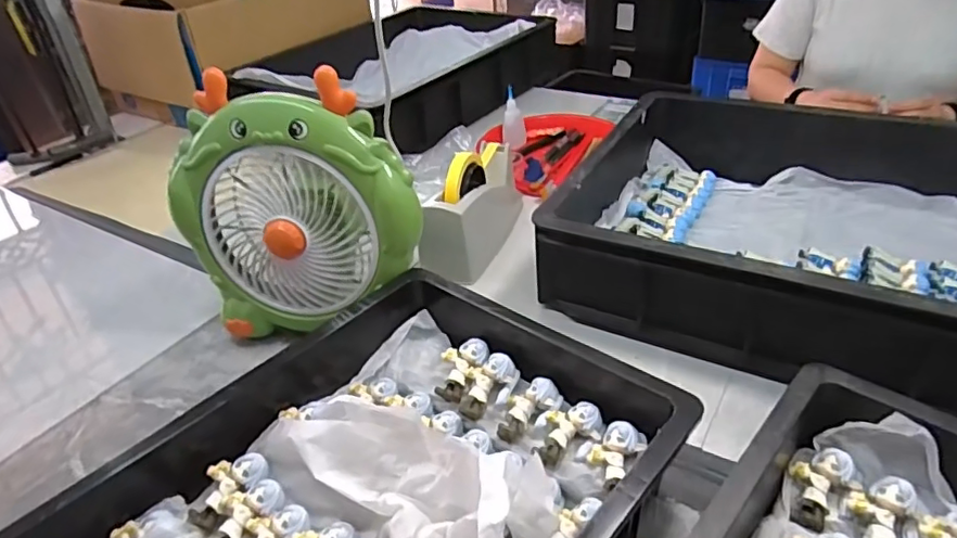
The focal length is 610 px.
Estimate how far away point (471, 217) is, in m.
0.759
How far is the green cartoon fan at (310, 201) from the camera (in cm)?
63.4
